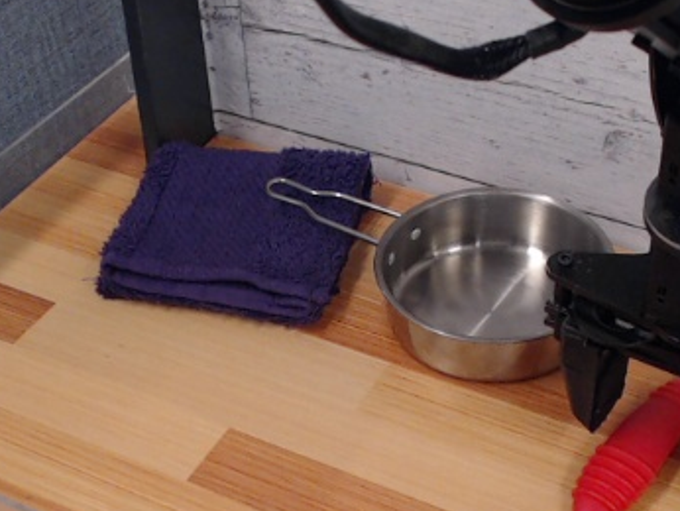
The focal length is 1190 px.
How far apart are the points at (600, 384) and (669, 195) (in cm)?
9.2
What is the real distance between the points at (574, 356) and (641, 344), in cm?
2.3
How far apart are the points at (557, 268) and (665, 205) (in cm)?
5.9
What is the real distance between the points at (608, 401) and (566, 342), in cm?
4.2
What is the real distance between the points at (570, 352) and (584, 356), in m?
0.005
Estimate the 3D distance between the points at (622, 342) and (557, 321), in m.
0.024
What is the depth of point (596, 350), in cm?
39.9
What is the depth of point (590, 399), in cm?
42.1
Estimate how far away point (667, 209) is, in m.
0.345
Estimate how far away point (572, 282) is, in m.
0.393
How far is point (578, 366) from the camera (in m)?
0.410
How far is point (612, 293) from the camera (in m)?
0.388
